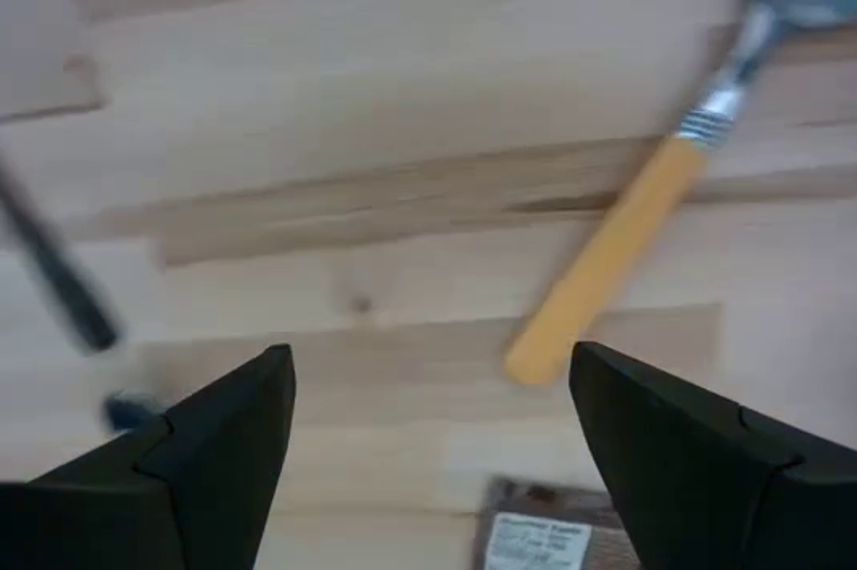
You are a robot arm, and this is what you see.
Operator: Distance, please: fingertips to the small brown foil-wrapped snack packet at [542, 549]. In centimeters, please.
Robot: 16.0 cm
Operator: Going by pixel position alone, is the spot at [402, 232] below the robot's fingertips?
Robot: no
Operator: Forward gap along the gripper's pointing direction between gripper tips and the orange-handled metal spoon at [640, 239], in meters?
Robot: 0.064 m
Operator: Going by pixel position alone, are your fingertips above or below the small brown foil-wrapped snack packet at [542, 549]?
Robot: above
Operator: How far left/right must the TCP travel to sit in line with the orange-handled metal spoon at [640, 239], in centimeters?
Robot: 6.7 cm right
